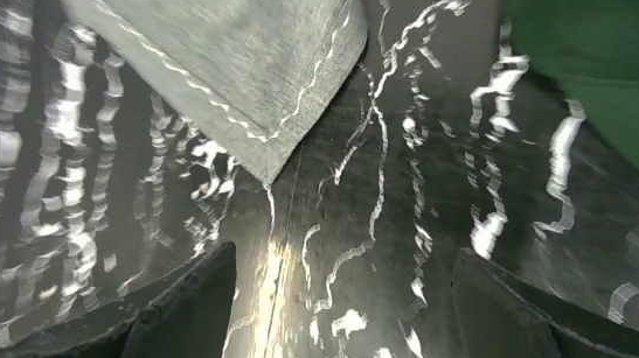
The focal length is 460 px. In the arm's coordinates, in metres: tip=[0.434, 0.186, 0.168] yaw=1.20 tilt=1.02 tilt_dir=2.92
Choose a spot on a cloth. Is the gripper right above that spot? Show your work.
Cloth: pixel (234, 12)
Going straight down, the gripper lands at: (396, 258)
Error right in the image ≈ -0.092 m
Error up in the image ≈ 0.153 m
Image right, in the arm's axes = (cos(yaw), sin(yaw)) = (cos(1.20), sin(1.20)) = (0.362, 0.932)
Image up, in the arm's axes = (-sin(yaw), cos(yaw)) = (-0.932, 0.362)
Move = error right × image right + error up × image up = -0.092 × (0.362, 0.932) + 0.153 × (-0.932, 0.362) = (-0.176, -0.030) m
Goal = tip + move = (0.434, 0.186) + (-0.176, -0.030) = (0.258, 0.156) m
Length of the move = √((-0.176)² + (-0.030)²) = 0.179 m
Lined up (within 0.02 m)? 0.179 ≥ 0.02, so no
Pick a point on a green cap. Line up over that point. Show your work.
Green cap: pixel (608, 1)
Going straight down, the gripper lands at: (396, 258)
Error right in the image ≈ 0.112 m
Error up in the image ≈ 0.119 m
Image right, in the arm's axes = (cos(yaw), sin(yaw)) = (cos(1.20), sin(1.20)) = (0.362, 0.932)
Image up, in the arm's axes = (-sin(yaw), cos(yaw)) = (-0.932, 0.362)
Move = error right × image right + error up × image up = 0.112 × (0.362, 0.932) + 0.119 × (-0.932, 0.362) = (-0.070, 0.147) m
Goal = tip + move = (0.434, 0.186) + (-0.070, 0.147) = (0.364, 0.333) m
Length of the move = √((-0.070)² + 0.147²) = 0.163 m
Already lined up (within 0.02 m)? 0.163 ≥ 0.02, so no
